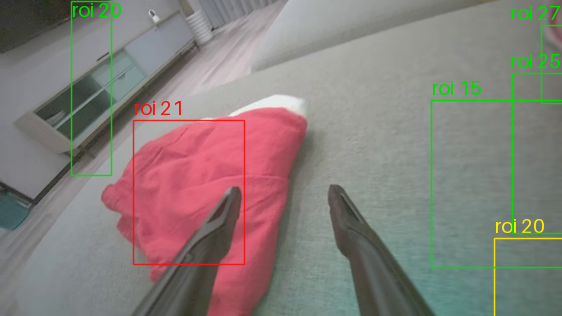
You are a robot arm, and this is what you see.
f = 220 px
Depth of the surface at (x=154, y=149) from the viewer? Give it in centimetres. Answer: 21.0
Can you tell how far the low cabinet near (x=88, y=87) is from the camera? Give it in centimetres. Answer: 176.2
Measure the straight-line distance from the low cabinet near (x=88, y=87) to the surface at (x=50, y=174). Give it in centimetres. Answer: 78.0
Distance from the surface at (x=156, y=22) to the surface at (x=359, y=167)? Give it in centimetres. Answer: 306.3
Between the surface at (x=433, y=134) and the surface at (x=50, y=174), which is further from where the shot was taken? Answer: surface at (x=50, y=174)
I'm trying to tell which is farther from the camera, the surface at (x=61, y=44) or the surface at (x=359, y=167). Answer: surface at (x=61, y=44)
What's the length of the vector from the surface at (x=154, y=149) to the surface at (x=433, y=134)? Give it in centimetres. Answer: 23.7
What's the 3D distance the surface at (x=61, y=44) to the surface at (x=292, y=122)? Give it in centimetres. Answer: 270.1
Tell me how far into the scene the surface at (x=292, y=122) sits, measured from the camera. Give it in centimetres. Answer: 17.1
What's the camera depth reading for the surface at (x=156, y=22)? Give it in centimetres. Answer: 229.6
